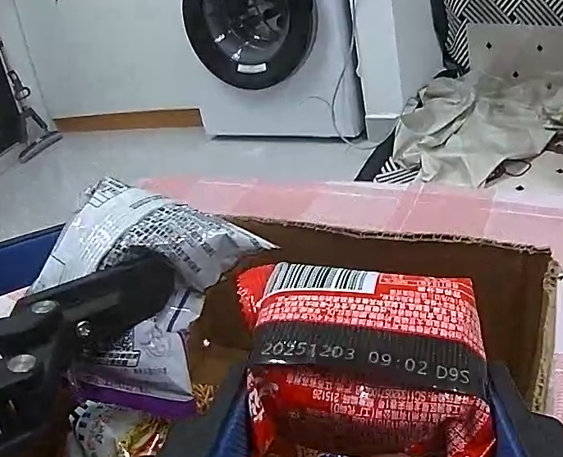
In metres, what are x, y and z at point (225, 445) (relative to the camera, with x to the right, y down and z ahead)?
(-0.011, 0.039, 0.085)

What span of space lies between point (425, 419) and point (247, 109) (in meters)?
1.948

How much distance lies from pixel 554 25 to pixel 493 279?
1924mm

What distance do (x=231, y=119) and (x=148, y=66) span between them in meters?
0.516

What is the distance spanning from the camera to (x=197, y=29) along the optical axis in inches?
70.13

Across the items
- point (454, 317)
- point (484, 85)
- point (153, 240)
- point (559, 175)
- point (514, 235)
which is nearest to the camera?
point (454, 317)

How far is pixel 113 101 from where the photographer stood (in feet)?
7.913

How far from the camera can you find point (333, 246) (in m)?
0.234

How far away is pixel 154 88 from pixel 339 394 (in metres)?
2.301

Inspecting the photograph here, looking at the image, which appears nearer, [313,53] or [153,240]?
[153,240]

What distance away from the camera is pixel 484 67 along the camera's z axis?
1.888m

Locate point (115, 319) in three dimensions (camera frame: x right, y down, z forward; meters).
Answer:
(-0.054, 0.028, 0.154)

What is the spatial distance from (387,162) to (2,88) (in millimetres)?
2295

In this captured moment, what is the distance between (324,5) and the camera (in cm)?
154.8

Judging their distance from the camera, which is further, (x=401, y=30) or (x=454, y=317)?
(x=401, y=30)

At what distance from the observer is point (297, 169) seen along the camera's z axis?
176.6cm

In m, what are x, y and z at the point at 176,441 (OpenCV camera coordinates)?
(-0.020, 0.038, 0.085)

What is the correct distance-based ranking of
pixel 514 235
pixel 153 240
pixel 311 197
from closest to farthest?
pixel 153 240 → pixel 514 235 → pixel 311 197

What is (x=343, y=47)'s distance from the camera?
161.9 centimetres

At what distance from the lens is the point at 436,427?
0.094 m

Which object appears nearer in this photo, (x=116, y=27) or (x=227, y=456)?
(x=227, y=456)

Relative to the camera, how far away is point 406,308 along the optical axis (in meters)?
0.108

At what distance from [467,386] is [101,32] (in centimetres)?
248.5
